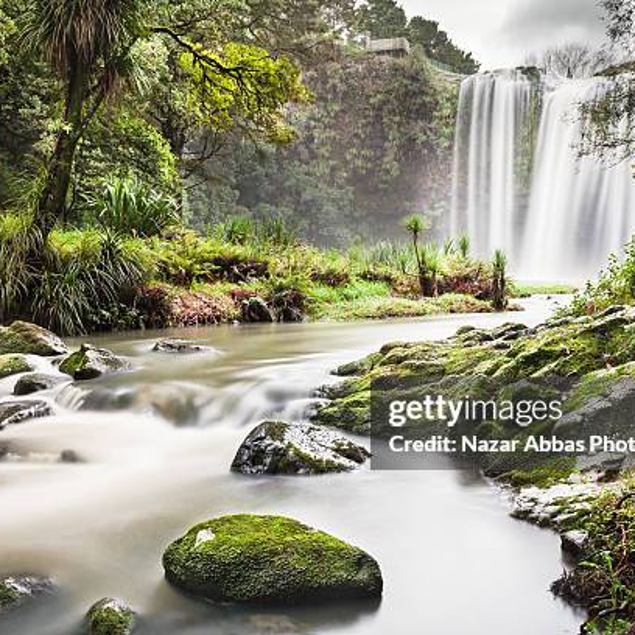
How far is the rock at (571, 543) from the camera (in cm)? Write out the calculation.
Edges: (574, 529), (574, 557)
Physical size: about 10.9 cm
Apparent size = 557 - 529 = 28 px
Focal length: about 660 px
Distance = focal length * physical size / apparent size = 660 * 10.9 / 28 = 256.9 cm
